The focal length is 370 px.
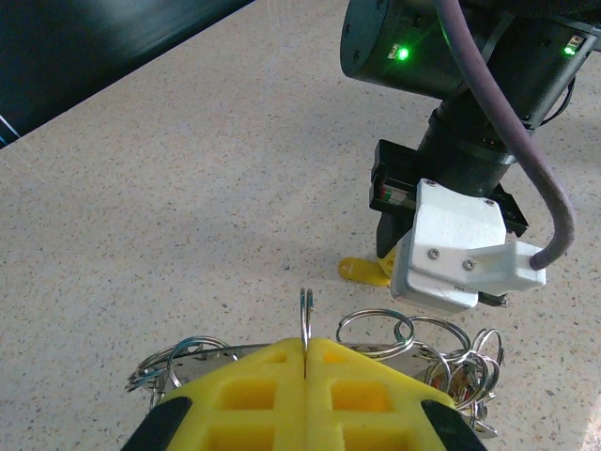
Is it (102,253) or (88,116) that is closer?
(102,253)

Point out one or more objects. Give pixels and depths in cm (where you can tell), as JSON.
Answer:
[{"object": "thin silver metal keyring", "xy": [305, 310]}, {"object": "yellow tag", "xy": [362, 271], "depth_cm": 32.0}]

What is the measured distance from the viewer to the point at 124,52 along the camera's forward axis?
55.9 cm

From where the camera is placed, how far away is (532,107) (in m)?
0.194

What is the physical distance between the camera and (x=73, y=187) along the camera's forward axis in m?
0.426

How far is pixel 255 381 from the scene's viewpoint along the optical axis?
0.071 metres

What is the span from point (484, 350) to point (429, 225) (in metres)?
0.138

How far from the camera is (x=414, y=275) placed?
19.4cm

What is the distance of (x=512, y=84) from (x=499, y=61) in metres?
0.014

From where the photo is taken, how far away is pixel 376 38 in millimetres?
164

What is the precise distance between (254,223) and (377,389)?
1.006 ft

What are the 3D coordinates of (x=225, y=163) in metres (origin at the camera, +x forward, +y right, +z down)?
(0.424, -0.086, -0.072)

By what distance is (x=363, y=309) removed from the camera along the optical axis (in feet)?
1.003

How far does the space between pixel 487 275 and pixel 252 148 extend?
0.315 m

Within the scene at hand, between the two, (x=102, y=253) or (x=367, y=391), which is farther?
(x=102, y=253)

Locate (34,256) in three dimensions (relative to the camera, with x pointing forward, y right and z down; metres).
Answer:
(0.374, -0.275, 0.032)

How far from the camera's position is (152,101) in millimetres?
509

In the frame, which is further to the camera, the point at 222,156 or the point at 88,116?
the point at 88,116
